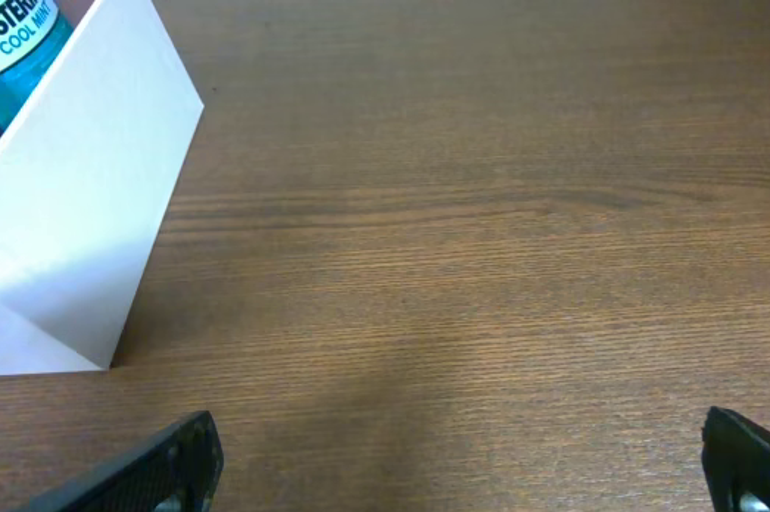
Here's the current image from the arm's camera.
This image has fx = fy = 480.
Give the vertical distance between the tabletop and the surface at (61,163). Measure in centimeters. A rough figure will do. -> 7 cm
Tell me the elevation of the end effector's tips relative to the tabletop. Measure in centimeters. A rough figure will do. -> 11 cm
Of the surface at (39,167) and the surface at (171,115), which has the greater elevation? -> the surface at (39,167)
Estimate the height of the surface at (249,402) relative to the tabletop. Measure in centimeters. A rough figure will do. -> 0 cm
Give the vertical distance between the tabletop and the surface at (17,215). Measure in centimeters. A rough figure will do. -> 8 cm
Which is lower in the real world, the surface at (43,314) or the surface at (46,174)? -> the surface at (43,314)
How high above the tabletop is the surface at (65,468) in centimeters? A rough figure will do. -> 0 cm
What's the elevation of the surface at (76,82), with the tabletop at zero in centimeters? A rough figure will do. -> 8 cm
